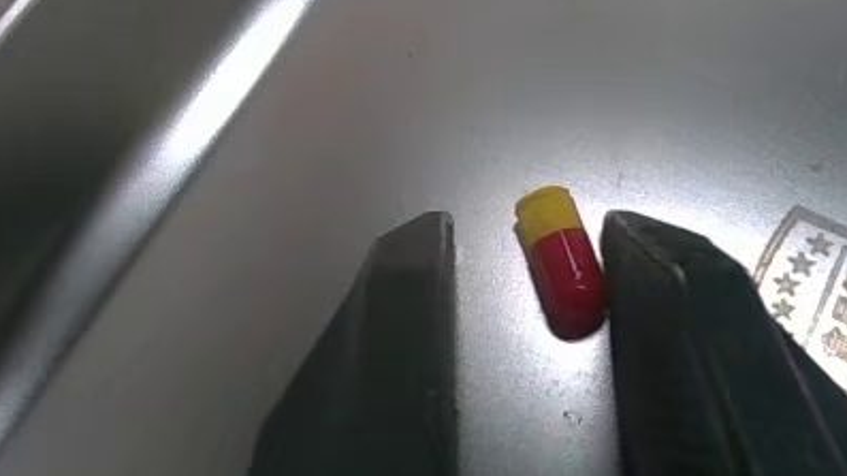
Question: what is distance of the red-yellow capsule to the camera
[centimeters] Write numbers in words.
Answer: ten centimetres

